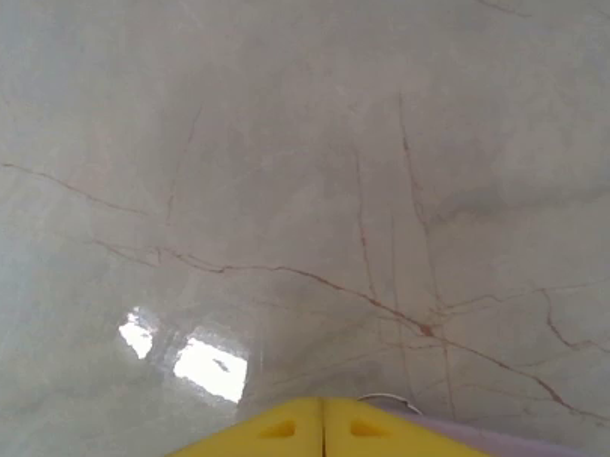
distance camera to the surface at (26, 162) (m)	0.10
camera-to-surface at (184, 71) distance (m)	0.10
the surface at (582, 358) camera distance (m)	0.09
